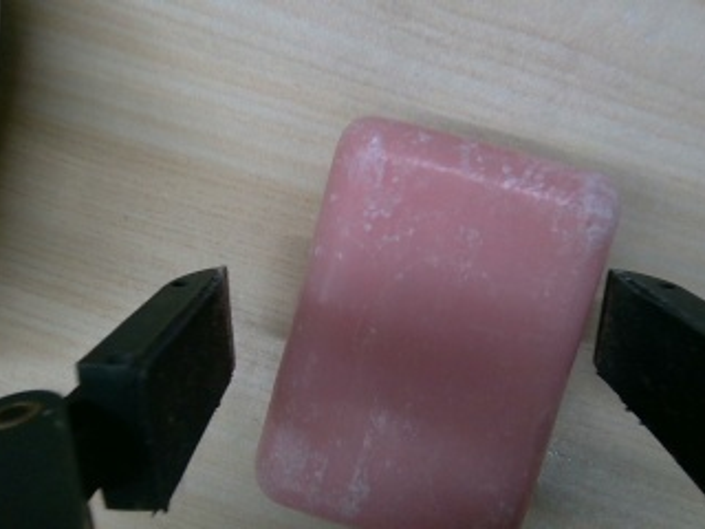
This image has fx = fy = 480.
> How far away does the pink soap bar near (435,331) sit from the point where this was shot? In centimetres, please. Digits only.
8.4
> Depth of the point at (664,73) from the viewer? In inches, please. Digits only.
4.1
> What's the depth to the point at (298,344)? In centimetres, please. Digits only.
8.9
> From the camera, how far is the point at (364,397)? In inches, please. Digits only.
3.4
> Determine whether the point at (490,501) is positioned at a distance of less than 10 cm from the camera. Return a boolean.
true
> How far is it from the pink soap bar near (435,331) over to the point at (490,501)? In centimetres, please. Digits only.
3.2
